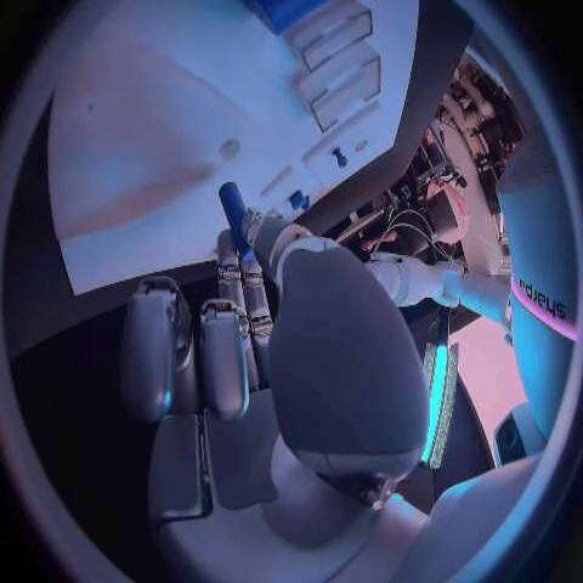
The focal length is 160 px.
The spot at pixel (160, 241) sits 15 centimetres from the camera.
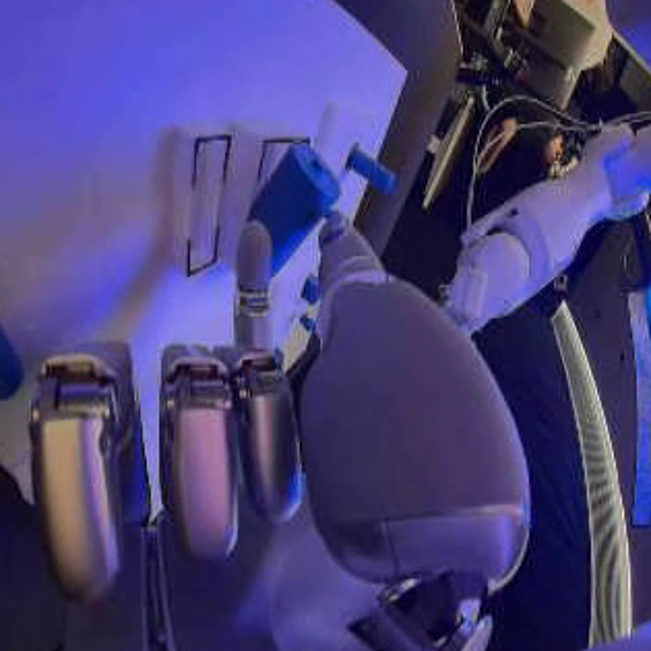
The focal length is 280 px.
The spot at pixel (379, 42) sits 18 centimetres from the camera.
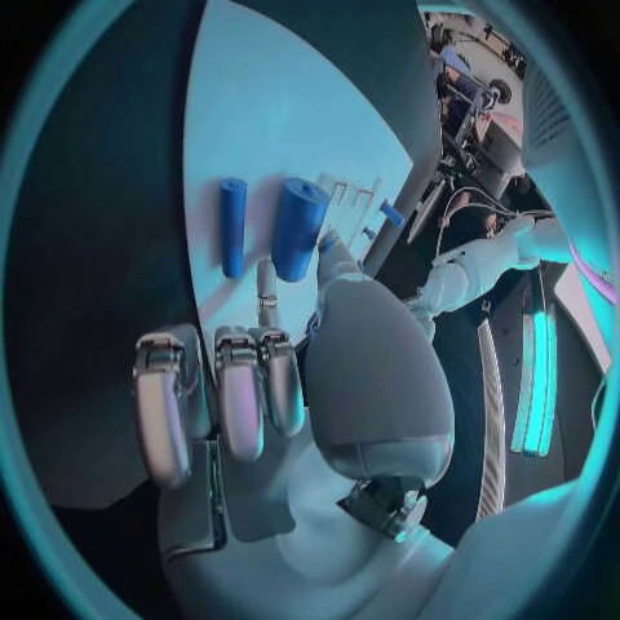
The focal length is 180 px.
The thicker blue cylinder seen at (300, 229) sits 11 centimetres from the camera.
